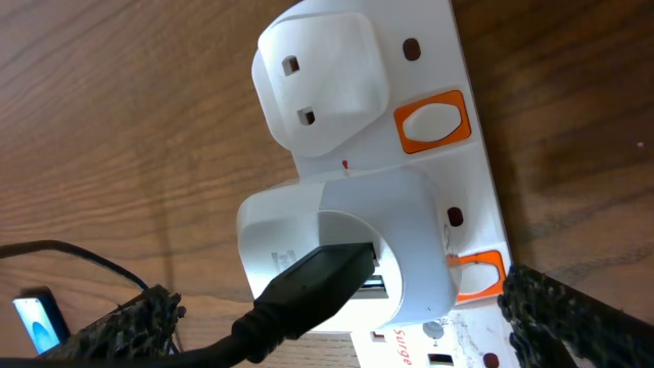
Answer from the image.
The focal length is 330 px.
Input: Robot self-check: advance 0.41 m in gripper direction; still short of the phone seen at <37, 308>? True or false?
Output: False
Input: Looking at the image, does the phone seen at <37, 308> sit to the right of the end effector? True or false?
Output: False
